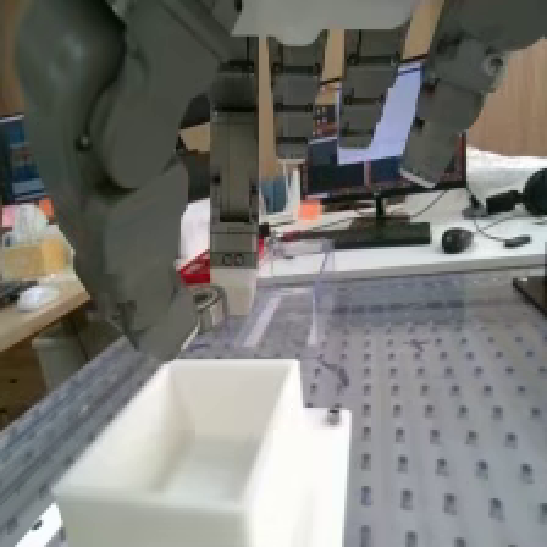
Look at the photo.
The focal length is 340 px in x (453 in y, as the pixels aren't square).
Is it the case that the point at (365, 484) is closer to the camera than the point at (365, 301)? yes
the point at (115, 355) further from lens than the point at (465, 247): no
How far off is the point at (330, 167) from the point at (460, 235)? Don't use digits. fifty-two centimetres
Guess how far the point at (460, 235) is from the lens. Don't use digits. eighty-one centimetres
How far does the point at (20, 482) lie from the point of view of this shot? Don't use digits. twenty-eight centimetres
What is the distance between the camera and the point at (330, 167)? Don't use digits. one hundred twenty centimetres
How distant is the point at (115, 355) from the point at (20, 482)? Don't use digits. twenty centimetres
